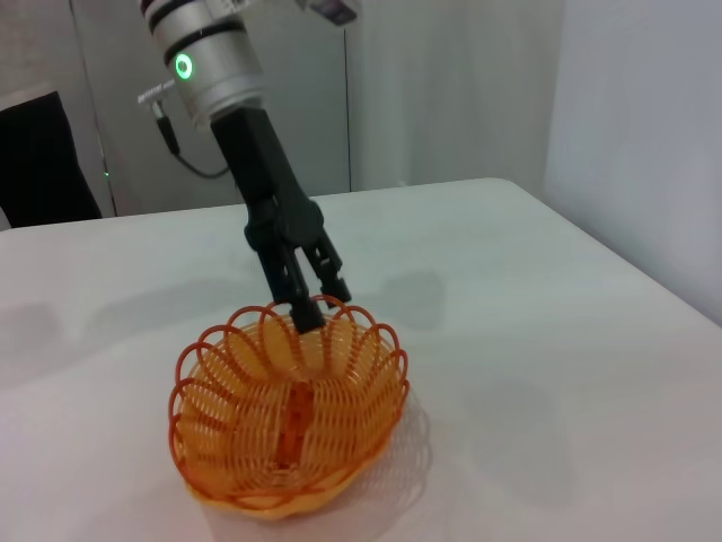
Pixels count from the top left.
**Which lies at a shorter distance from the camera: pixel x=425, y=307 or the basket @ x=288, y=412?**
Going with the basket @ x=288, y=412.

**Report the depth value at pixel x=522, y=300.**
About 61.6 cm from the camera.

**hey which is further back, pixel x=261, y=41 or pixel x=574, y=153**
Pixel x=261, y=41 is deeper.

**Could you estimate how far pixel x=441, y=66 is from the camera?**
Roughly 149.0 cm from the viewpoint.

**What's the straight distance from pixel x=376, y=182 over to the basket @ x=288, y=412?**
164.3 cm

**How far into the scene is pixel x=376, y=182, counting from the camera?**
About 204.6 cm from the camera.

